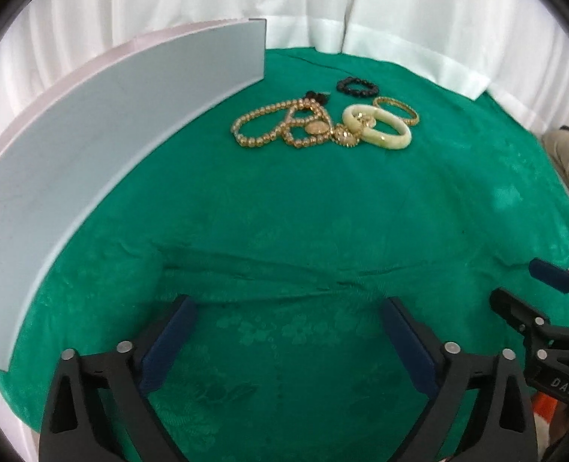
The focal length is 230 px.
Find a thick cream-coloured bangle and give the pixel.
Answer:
(377, 126)

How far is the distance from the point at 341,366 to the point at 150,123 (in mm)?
230

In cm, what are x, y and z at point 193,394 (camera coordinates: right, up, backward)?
(-4.3, -7.6, -8.1)

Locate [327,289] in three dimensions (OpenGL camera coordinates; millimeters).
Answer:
(22, -30, -115)

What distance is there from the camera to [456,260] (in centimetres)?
12.5

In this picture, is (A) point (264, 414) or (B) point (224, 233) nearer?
(A) point (264, 414)

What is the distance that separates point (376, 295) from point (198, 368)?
0.097m

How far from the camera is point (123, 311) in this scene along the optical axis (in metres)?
0.099

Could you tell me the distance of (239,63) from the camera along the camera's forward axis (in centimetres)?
22.7

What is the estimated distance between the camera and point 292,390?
86mm

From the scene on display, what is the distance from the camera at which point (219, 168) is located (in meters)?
0.168

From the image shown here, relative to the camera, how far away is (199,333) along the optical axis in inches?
3.88

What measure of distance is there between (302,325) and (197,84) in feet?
0.776

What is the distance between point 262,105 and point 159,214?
17.3 centimetres

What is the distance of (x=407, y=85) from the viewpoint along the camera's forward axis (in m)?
0.331

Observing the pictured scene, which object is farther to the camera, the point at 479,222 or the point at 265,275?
the point at 479,222

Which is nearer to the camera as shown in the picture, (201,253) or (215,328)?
(215,328)

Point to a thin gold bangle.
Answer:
(396, 109)

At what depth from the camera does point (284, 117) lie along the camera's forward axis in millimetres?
217

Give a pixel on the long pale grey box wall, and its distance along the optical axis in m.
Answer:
[112, 120], 0.127 m
